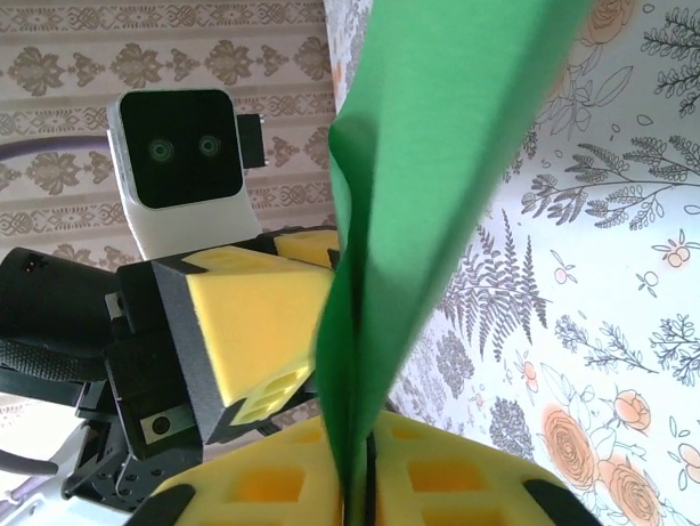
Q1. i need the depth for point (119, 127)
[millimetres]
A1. 155mm

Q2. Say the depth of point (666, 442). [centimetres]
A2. 16.7cm

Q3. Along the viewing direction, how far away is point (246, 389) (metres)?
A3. 0.106m

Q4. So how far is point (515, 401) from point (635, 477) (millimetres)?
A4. 91mm

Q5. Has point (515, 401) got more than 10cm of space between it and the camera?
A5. Yes

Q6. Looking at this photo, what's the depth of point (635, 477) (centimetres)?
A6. 18.5cm

